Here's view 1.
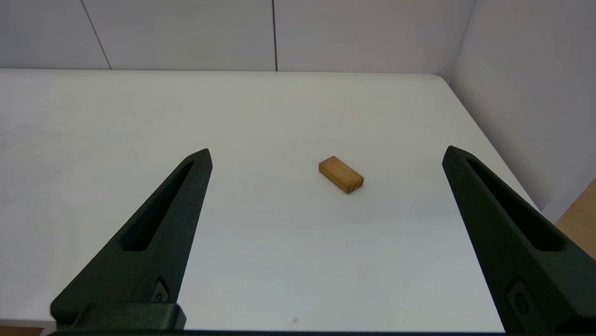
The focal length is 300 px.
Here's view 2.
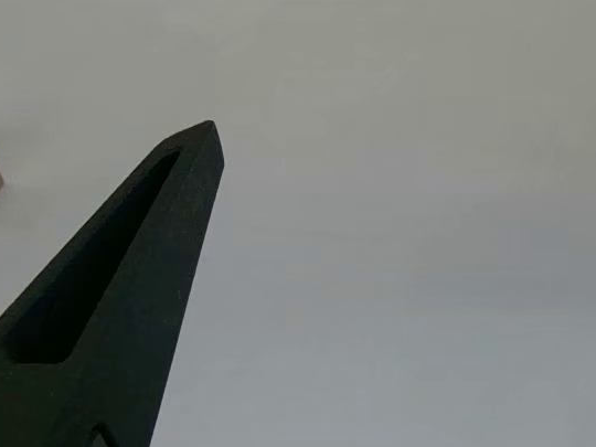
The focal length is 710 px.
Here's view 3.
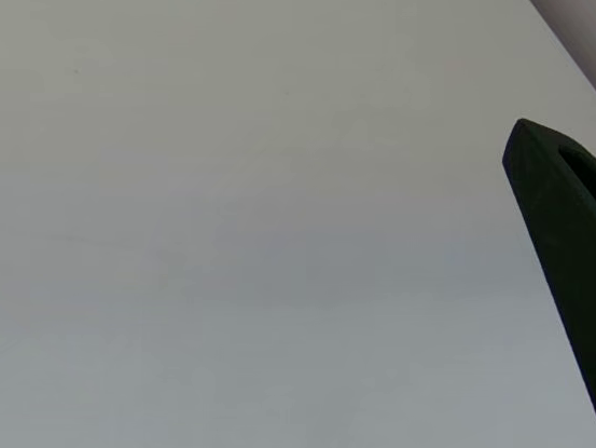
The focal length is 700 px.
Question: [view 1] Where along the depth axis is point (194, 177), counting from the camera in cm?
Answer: Close to 10.3 centimetres.

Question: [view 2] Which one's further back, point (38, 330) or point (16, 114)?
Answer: Point (16, 114) is the farther one.

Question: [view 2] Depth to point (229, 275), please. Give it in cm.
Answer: Its depth is about 37.8 centimetres.

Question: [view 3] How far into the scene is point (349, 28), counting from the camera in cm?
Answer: I'd say 57.7 centimetres.

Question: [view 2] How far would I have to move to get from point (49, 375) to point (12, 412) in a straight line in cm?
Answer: About 0.5 centimetres apart.

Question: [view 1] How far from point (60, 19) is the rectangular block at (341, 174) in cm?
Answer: Best guess: 66.5 centimetres.

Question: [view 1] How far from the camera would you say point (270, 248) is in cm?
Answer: About 32.3 centimetres.

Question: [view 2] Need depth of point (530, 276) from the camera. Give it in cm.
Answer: Roughly 34.7 centimetres from the viewpoint.

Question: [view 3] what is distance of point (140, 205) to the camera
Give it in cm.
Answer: Depth: 39.5 centimetres.

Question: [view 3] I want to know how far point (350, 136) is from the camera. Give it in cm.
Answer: I'd estimate 46.5 centimetres.

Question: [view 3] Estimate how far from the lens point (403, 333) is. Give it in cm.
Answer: Somewhere near 35.2 centimetres.

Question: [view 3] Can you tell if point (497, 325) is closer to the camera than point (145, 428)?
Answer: no

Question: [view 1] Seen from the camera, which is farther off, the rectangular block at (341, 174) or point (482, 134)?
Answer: Point (482, 134), by depth.

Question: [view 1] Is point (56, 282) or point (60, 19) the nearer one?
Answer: The closer one is point (56, 282).

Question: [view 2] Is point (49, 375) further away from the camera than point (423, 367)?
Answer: no

